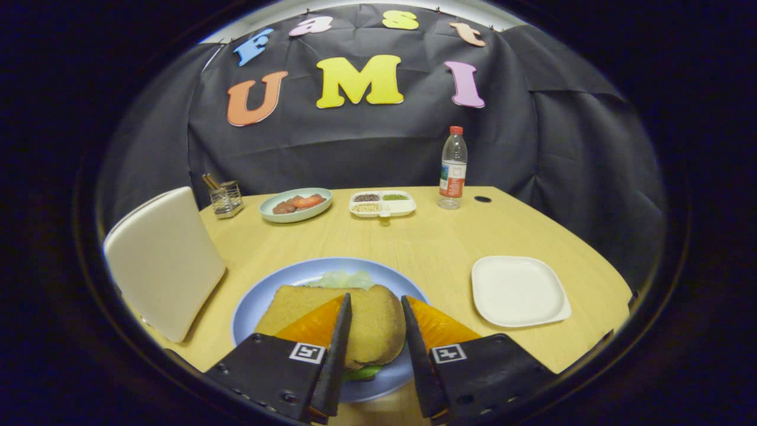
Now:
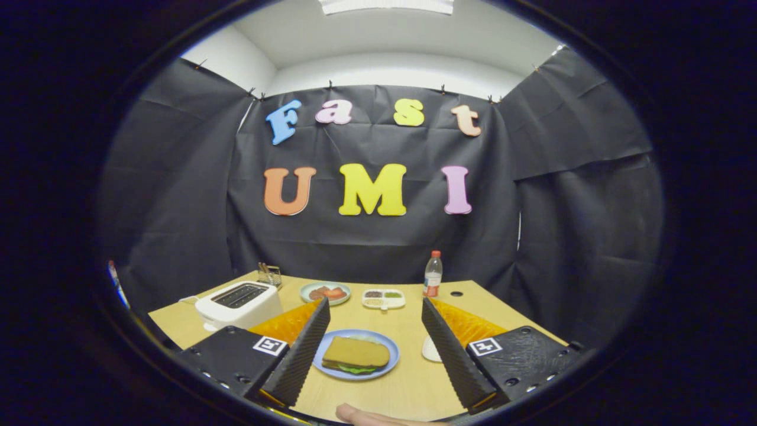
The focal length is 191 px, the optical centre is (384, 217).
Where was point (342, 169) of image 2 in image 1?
[319, 64]
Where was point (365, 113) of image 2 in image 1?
[348, 22]
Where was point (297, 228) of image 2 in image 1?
[265, 133]
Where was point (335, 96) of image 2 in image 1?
[312, 16]
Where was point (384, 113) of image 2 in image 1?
[370, 20]
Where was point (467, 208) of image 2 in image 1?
[479, 102]
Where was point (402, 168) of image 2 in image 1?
[395, 58]
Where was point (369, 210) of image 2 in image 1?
[355, 99]
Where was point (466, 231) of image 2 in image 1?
[478, 131]
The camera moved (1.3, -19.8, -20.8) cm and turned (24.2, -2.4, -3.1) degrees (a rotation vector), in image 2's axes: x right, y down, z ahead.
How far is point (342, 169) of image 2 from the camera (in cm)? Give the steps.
In image 1: (319, 64)
Lens distortion: too large to triangulate
Depth by eye ≈ 99.0 cm
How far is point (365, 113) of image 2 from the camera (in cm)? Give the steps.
In image 1: (348, 22)
Lens distortion: too large to triangulate
Depth by eye ≈ 99.8 cm
